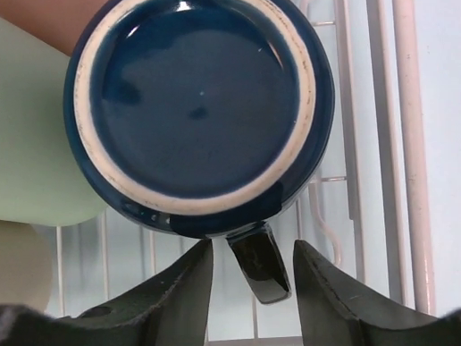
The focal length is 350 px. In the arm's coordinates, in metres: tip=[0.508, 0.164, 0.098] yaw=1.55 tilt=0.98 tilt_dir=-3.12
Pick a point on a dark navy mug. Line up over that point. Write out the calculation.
Dark navy mug: at (199, 99)
Spot straight below the gripper: (252, 247)
Gap right in the image ≈ -0.013 m
Gap up in the image ≈ 0.050 m
Image right, in the arm's axes = (cos(yaw), sin(yaw)) = (cos(1.55), sin(1.55)) = (0.021, 1.000)
Image up, in the arm's axes = (-sin(yaw), cos(yaw)) = (-1.000, 0.021)
Move = gap right * image right + gap up * image up = -0.013 * (0.021, 1.000) + 0.050 * (-1.000, 0.021) = (-0.050, -0.012) m
Goal = tip + move = (0.508, 0.164) + (-0.050, -0.012) = (0.458, 0.152) m
Distance to move = sqrt((-0.050)^2 + (-0.012)^2) = 0.051 m
Already lined up (within 0.02 m)? 0.051 >= 0.02, so no
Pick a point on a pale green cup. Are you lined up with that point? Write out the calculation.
Pale green cup: at (11, 144)
Spot straight below the gripper: (252, 247)
Gap right in the image ≈ -0.075 m
Gap up in the image ≈ 0.035 m
Image right, in the arm's axes = (cos(yaw), sin(yaw)) = (cos(1.55), sin(1.55)) = (0.021, 1.000)
Image up, in the arm's axes = (-sin(yaw), cos(yaw)) = (-1.000, 0.021)
Move = gap right * image right + gap up * image up = -0.075 * (0.021, 1.000) + 0.035 * (-1.000, 0.021) = (-0.037, -0.074) m
Goal = tip + move = (0.508, 0.164) + (-0.037, -0.074) = (0.471, 0.090) m
Distance to move = sqrt((-0.037)^2 + (-0.074)^2) = 0.083 m
Lined up (within 0.02 m)? 0.083 >= 0.02, so no
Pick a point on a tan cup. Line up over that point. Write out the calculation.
Tan cup: at (1, 260)
Spot straight below the gripper: (252, 247)
Gap right in the image ≈ -0.113 m
Gap up in the image ≈ -0.005 m
Image right, in the arm's axes = (cos(yaw), sin(yaw)) = (cos(1.55), sin(1.55)) = (0.021, 1.000)
Image up, in the arm's axes = (-sin(yaw), cos(yaw)) = (-1.000, 0.021)
Move = gap right * image right + gap up * image up = -0.113 * (0.021, 1.000) + (-0.005) * (-1.000, 0.021) = (0.003, -0.113) m
Goal = tip + move = (0.508, 0.164) + (0.003, -0.113) = (0.511, 0.051) m
Distance to move = sqrt(0.003^2 + (-0.113)^2) = 0.113 m
Already lined up (within 0.02 m)? 0.113 >= 0.02, so no
